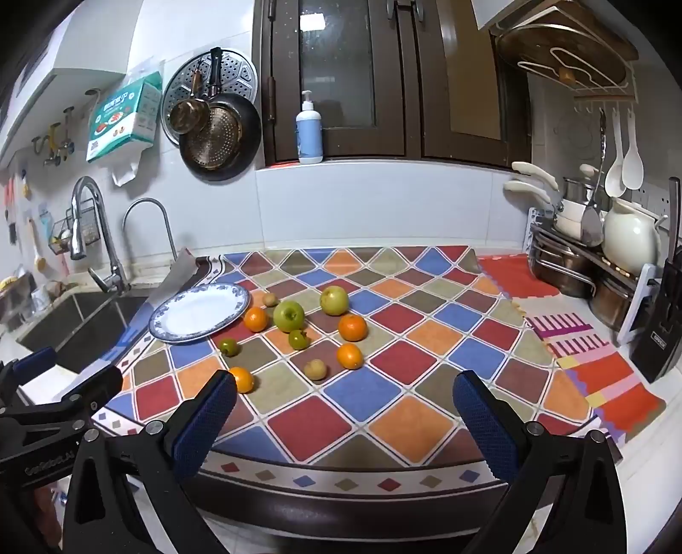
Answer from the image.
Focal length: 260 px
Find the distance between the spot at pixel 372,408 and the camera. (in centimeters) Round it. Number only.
27
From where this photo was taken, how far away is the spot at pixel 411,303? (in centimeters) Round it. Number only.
47
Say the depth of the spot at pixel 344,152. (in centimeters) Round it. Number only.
60
